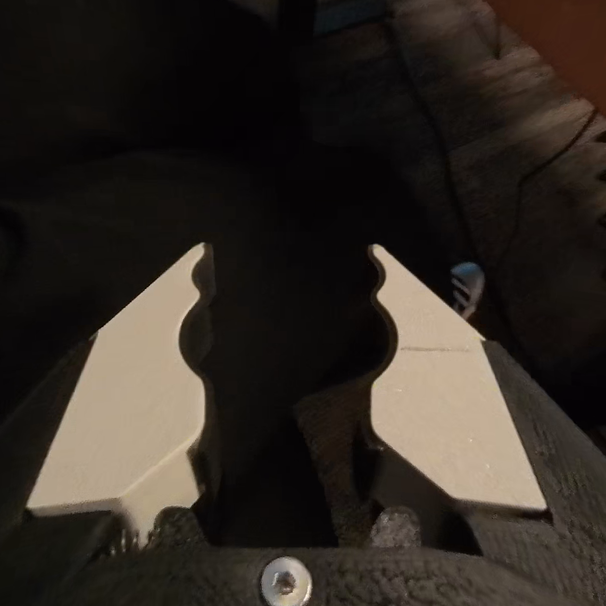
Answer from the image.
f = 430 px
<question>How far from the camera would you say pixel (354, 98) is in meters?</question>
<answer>About 1.026 meters.</answer>
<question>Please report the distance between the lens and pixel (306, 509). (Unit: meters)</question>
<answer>About 0.244 meters.</answer>
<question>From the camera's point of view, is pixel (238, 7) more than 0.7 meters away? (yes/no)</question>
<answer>No.</answer>
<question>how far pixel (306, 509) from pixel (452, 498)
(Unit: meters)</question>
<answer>About 0.201 meters.</answer>
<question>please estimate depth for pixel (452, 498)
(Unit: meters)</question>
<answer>About 0.065 meters.</answer>
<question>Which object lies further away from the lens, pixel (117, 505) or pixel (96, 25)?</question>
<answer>Pixel (96, 25).</answer>
